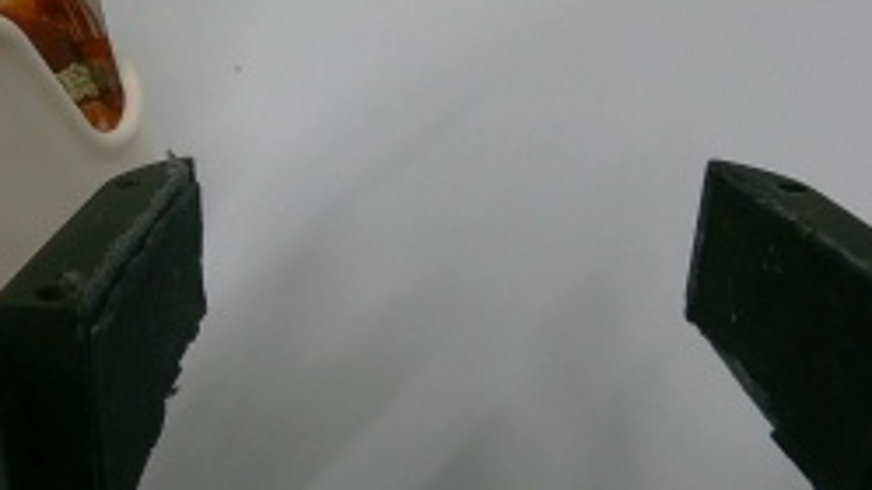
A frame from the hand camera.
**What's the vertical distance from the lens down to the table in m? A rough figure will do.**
approximately 0.15 m

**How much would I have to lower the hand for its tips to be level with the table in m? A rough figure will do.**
approximately 0.06 m

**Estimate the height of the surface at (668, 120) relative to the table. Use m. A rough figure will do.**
approximately 0.00 m

